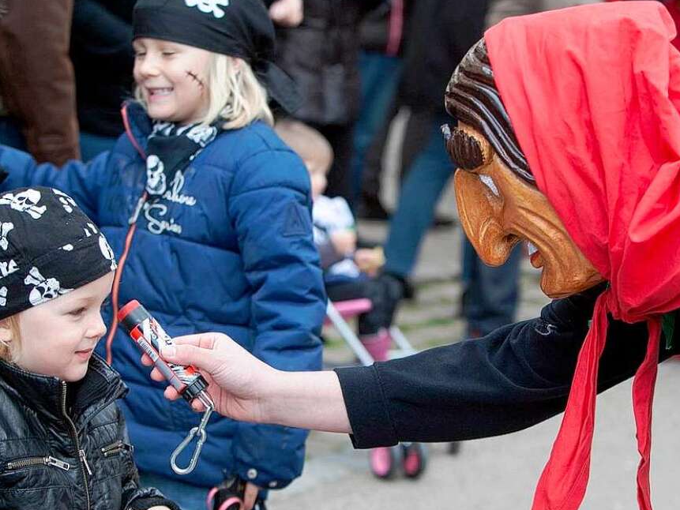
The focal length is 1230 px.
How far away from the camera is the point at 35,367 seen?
2.14 meters

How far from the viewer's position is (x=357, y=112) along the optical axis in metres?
6.00

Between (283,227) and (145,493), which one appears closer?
(145,493)

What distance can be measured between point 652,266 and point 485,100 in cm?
41

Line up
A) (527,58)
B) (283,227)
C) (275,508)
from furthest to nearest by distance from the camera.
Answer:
(275,508), (283,227), (527,58)

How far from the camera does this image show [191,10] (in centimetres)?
294

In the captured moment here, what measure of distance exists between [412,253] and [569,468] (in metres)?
3.86

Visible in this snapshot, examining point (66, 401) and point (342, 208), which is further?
point (342, 208)

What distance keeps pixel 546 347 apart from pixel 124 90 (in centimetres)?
206

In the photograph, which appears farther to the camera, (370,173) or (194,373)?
(370,173)

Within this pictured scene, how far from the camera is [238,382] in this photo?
2304 millimetres

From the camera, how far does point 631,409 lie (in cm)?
535

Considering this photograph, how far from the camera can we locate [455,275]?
7.25 meters

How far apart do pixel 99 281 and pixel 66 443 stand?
0.29 metres

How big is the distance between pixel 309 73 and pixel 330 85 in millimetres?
130

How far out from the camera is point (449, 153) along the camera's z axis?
2184 millimetres

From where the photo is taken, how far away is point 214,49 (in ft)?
9.75

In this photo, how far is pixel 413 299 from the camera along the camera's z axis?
6591 mm

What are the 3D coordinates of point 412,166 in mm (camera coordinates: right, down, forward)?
(364, -441, 6167)

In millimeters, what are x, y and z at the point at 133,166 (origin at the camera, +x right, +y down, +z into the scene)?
(-511, -219, 3032)

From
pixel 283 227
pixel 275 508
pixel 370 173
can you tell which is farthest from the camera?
pixel 370 173

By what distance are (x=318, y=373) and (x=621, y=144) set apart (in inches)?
31.5

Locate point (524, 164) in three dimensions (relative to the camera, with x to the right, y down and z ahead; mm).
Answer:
(304, -149, 2025)
